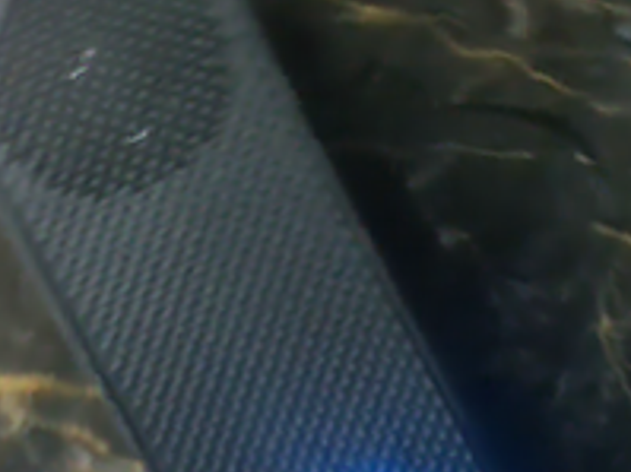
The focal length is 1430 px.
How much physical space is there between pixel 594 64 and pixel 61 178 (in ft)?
0.388

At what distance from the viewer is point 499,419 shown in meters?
0.316

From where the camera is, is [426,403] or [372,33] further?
[372,33]

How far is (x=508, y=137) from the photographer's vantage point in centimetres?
31.0

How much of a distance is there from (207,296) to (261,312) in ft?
0.033

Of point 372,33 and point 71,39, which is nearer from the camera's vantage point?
point 71,39

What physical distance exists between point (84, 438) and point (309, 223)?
9.5 centimetres

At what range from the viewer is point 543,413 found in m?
0.315

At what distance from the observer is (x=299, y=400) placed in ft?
0.863

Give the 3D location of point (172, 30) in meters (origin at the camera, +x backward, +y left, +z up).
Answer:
(-0.258, 0.025, 0.037)

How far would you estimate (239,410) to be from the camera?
0.263 metres

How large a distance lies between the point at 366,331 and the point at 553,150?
0.073m

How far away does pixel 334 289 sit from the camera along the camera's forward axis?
0.261m

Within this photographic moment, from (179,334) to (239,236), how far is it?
21mm

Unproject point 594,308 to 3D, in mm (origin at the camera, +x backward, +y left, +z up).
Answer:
(-312, -61, -16)

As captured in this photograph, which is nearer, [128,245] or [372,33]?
[128,245]

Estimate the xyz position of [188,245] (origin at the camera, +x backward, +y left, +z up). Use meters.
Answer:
(-0.261, 0.023, -0.002)

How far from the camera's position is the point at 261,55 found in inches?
10.19

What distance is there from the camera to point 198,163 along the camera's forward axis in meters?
0.260

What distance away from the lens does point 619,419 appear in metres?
0.313

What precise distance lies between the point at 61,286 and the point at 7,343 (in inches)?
2.66
